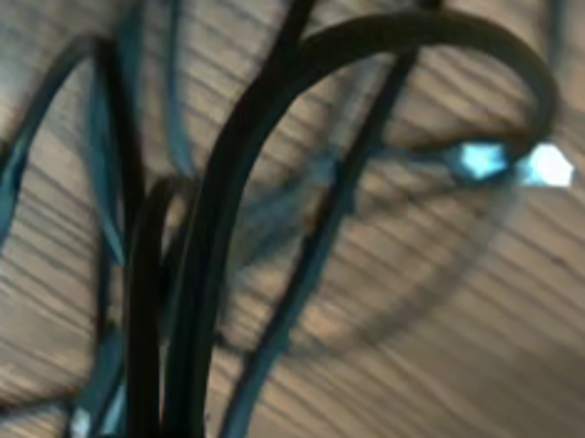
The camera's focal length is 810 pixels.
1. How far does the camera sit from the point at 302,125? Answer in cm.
22.8 centimetres
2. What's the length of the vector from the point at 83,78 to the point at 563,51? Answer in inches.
5.2 inches
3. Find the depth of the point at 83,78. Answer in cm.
20.2 centimetres
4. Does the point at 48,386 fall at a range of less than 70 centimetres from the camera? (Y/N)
Y
